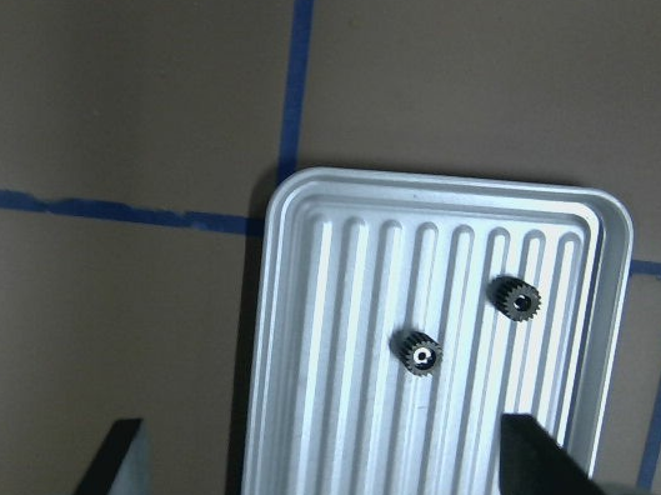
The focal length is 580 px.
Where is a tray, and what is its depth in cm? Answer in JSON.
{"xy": [436, 184], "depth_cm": 31.1}
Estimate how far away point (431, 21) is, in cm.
30.8
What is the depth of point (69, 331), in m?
0.32
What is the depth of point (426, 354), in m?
0.32
